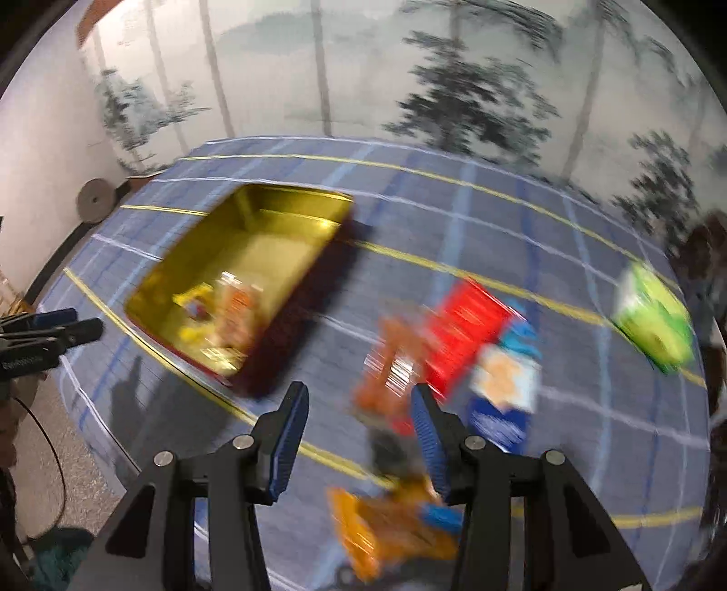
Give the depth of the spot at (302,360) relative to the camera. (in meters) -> 0.233m
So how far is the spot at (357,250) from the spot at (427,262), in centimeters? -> 7.9cm
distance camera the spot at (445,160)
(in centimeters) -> 45.9cm
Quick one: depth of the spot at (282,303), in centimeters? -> 21.0cm
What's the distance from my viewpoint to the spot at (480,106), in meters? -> 0.666m
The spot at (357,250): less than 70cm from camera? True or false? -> True
